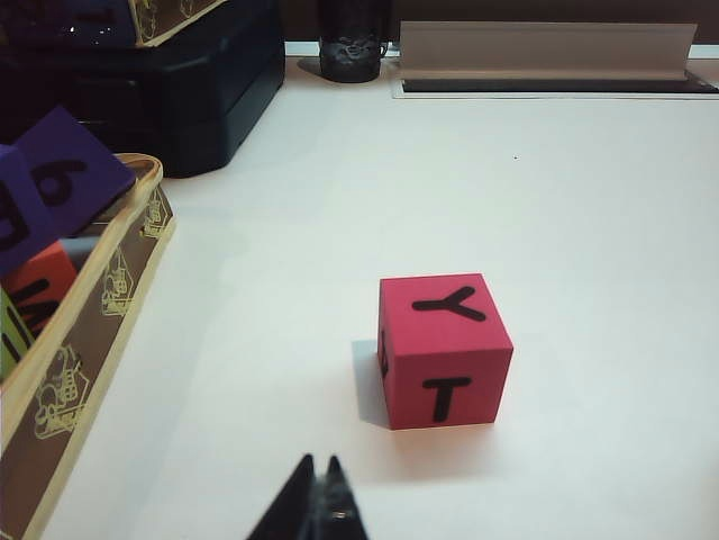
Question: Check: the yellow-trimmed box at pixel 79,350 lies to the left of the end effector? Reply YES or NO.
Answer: YES

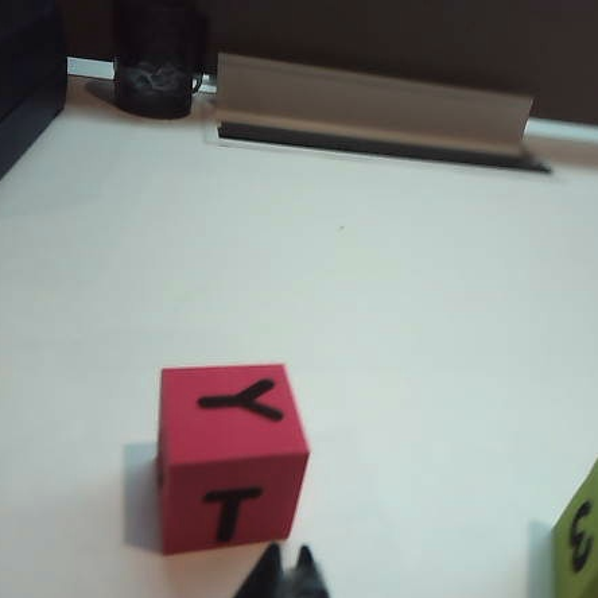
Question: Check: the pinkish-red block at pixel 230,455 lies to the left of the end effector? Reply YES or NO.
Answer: YES

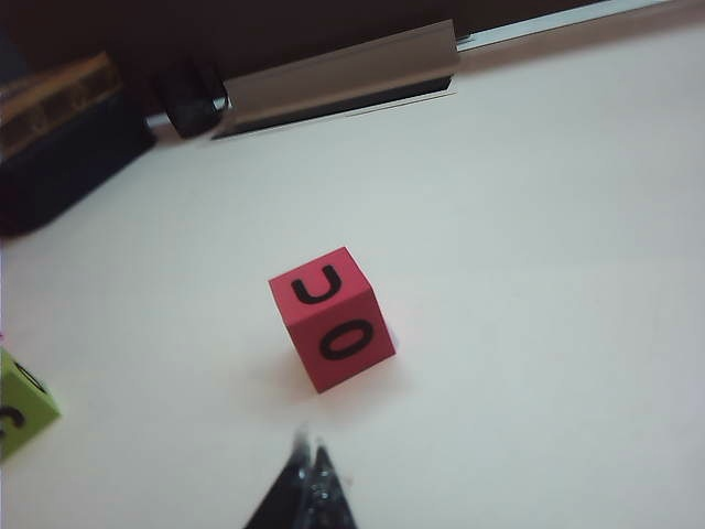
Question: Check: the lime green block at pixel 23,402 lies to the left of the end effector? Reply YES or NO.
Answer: YES

